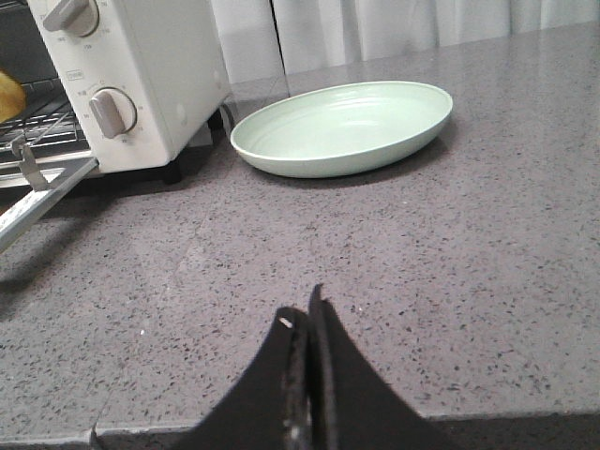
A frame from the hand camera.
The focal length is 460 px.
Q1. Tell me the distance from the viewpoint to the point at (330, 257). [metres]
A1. 0.273 metres.

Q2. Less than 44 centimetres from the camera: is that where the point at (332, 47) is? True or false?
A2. false

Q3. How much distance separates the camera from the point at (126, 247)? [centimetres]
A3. It's about 33.2 centimetres away.

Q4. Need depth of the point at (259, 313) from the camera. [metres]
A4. Maybe 0.241 metres.

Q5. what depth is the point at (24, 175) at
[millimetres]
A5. Close to 341 millimetres.

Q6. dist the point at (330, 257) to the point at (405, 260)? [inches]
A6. Roughly 1.7 inches.

